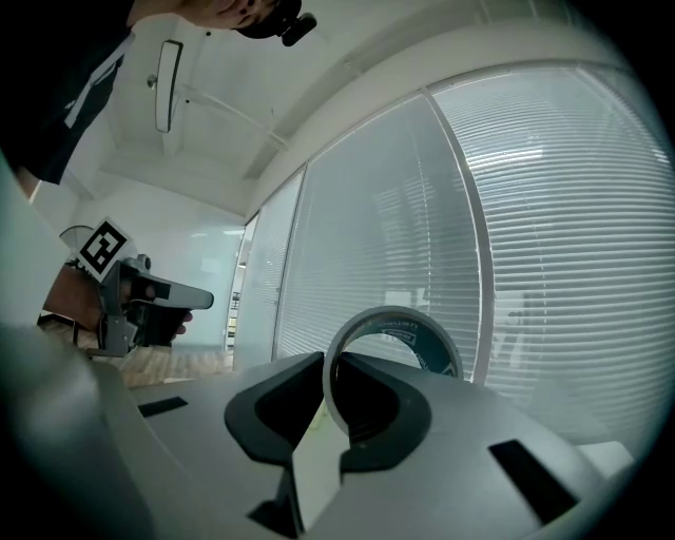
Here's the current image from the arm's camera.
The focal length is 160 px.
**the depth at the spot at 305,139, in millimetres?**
1480 mm.

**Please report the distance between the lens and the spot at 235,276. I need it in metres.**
Somewhere near 2.392 m.

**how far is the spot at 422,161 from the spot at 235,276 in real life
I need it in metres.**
They're about 2.807 m apart.

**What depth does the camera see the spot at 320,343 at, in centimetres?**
I'd estimate 71.3 cm.

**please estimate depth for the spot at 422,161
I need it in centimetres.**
It's roughly 53.3 cm from the lens.

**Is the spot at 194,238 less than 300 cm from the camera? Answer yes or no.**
yes

